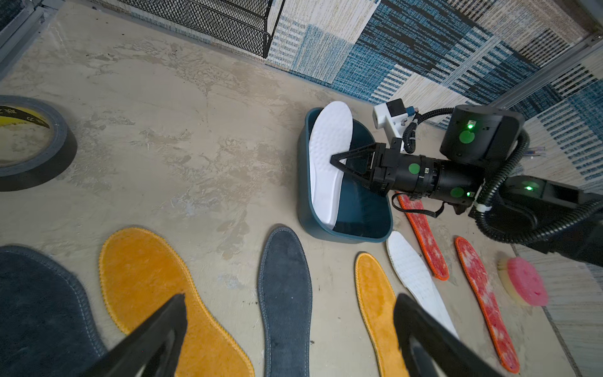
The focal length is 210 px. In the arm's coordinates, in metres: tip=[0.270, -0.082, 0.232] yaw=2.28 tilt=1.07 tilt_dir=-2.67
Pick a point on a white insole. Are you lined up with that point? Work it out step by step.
White insole: at (331, 131)
Spot straight below the gripper: (225, 314)
Gap right in the image ≈ 0.142 m
Gap up in the image ≈ 0.280 m
Image right, in the arm's axes = (cos(yaw), sin(yaw)) = (cos(2.28), sin(2.28)) = (-0.651, 0.759)
Image up, in the arm's axes = (-sin(yaw), cos(yaw)) = (-0.759, -0.651)
Move = gap right × image right + gap up × image up = 0.142 × (-0.651, 0.759) + 0.280 × (-0.759, -0.651) = (-0.305, -0.075) m
Target = tip + move = (0.270, -0.082) + (-0.305, -0.075) = (-0.035, -0.157) m
Length of the move = √((-0.305)² + (-0.075)²) = 0.314 m
Lined up (within 0.02 m)? 0.314 ≥ 0.02, so no
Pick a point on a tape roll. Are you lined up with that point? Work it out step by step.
Tape roll: at (42, 166)
Spot straight below the gripper: (225, 314)
Gap right in the image ≈ -0.225 m
Gap up in the image ≈ 0.131 m
Image right, in the arm's axes = (cos(yaw), sin(yaw)) = (cos(2.28), sin(2.28)) = (-0.651, 0.759)
Image up, in the arm's axes = (-sin(yaw), cos(yaw)) = (-0.759, -0.651)
Move = gap right × image right + gap up × image up = -0.225 × (-0.651, 0.759) + 0.131 × (-0.759, -0.651) = (0.047, -0.256) m
Target = tip + move = (0.270, -0.082) + (0.047, -0.256) = (0.317, -0.338) m
Length of the move = √(0.047² + (-0.256)²) = 0.260 m
Lined up (within 0.02 m)? 0.260 ≥ 0.02, so no
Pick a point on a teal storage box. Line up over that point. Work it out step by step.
Teal storage box: at (365, 221)
Spot straight below the gripper: (225, 314)
Gap right in the image ≈ 0.237 m
Gap up in the image ≈ 0.144 m
Image right, in the arm's axes = (cos(yaw), sin(yaw)) = (cos(2.28), sin(2.28)) = (-0.651, 0.759)
Image up, in the arm's axes = (-sin(yaw), cos(yaw)) = (-0.759, -0.651)
Move = gap right × image right + gap up × image up = 0.237 × (-0.651, 0.759) + 0.144 × (-0.759, -0.651) = (-0.264, 0.086) m
Target = tip + move = (0.270, -0.082) + (-0.264, 0.086) = (0.006, 0.004) m
Length of the move = √((-0.264)² + 0.086²) = 0.278 m
Lined up already (within 0.02 m)? 0.278 ≥ 0.02, so no
